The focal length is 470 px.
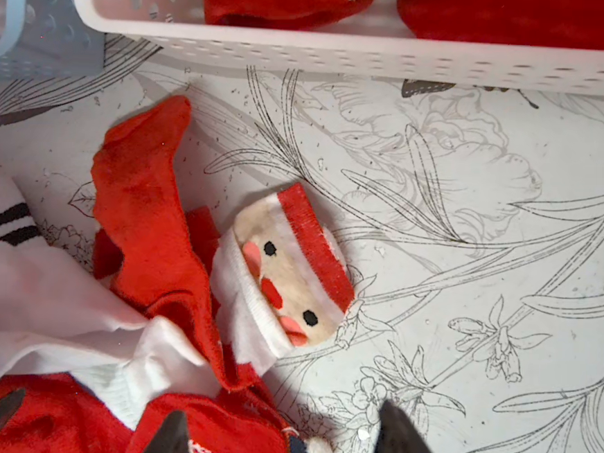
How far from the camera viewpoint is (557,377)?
0.24 m

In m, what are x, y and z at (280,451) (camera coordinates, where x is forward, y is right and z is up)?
(0.256, -0.012, -0.107)

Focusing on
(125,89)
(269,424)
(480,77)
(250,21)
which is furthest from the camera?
(125,89)

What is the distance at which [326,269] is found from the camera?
24.8 cm

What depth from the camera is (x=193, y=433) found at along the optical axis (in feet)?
0.81

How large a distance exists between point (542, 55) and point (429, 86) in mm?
90

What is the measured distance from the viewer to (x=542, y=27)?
21.5 centimetres

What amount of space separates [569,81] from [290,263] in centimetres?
14.6

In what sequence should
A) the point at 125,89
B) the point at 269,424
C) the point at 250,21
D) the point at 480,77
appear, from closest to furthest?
the point at 480,77 < the point at 250,21 < the point at 269,424 < the point at 125,89

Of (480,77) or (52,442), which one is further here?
(52,442)

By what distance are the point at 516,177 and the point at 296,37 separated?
136mm

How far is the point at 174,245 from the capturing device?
8.85 inches

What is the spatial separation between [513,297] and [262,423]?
5.55 inches

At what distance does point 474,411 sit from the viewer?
0.25 m

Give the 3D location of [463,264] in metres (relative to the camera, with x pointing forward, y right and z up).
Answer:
(0.249, 0.083, -0.017)

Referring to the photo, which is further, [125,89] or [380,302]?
[125,89]

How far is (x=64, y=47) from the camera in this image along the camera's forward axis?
244 millimetres

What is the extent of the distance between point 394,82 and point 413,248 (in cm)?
8.4

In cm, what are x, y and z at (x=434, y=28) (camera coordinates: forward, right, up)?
(23.3, 6.7, 9.5)

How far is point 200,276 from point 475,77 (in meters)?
0.16

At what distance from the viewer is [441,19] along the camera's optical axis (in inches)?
9.09

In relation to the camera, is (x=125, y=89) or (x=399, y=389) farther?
(x=125, y=89)

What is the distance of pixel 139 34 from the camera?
0.623 ft
